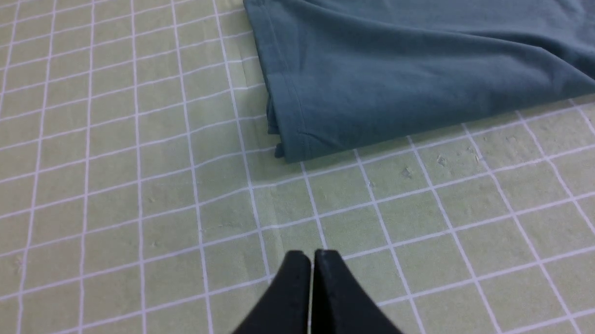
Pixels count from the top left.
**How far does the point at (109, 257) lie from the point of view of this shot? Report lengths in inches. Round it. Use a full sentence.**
The z-distance from the camera to the point at (109, 257) is 14 in.

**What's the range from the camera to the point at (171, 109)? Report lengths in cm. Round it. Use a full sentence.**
From the lens, the point at (171, 109) is about 43 cm away.

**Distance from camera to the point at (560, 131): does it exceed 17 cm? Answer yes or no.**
yes

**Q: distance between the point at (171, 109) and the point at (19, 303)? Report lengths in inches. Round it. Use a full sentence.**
From the point at (171, 109) to the point at (19, 303) it is 8 in.

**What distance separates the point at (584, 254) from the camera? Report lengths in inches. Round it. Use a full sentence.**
The point at (584, 254) has a depth from the camera of 12 in.

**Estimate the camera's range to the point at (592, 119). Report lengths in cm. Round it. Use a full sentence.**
Looking through the camera, the point at (592, 119) is about 37 cm away.

